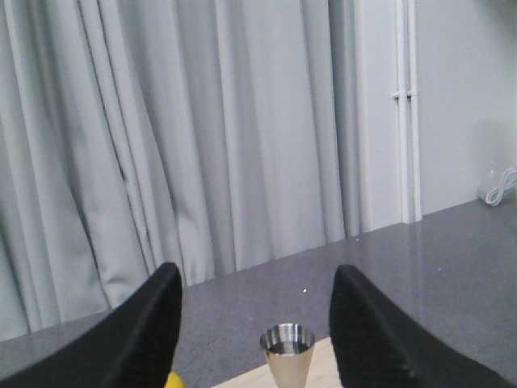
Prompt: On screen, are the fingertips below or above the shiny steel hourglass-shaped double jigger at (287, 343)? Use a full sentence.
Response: The fingertips appear above the shiny steel hourglass-shaped double jigger at (287, 343) in the camera image.

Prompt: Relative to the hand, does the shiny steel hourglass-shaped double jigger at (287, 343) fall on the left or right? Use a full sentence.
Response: The lateral correction needed for the shiny steel hourglass-shaped double jigger at (287, 343) is to the right.

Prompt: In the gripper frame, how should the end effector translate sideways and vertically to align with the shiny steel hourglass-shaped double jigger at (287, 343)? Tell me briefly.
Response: Shift 2.8 cm to the right and 18.1 cm down.

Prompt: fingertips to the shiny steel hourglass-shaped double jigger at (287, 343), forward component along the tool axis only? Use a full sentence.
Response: Along the gripper's pointing direction, the shiny steel hourglass-shaped double jigger at (287, 343) lies ahead of the fingertips by 17.4 cm.

